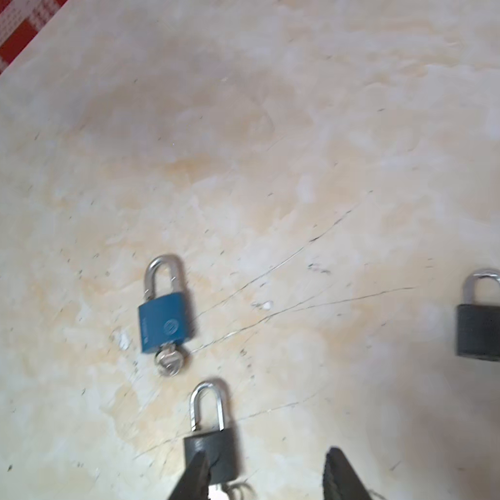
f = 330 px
If the photo is trimmed a little at a time from the bottom, which of the black padlock @ <212, 441> or the keyed blue padlock @ <163, 311> gets cut off first? The black padlock
If the picture were flipped upside down, would the black padlock @ <212, 441> be above the keyed blue padlock @ <163, 311>? Yes
Rotate this picture by 180°. Which side is the keyed blue padlock @ <163, 311> on relative to the keyed dark padlock @ <488, 337>, right or left? Right
Knock the black padlock @ <212, 441> into the keyed dark padlock @ <488, 337>: which way does the keyed dark padlock @ <488, 337> go on camera, left or right? Right
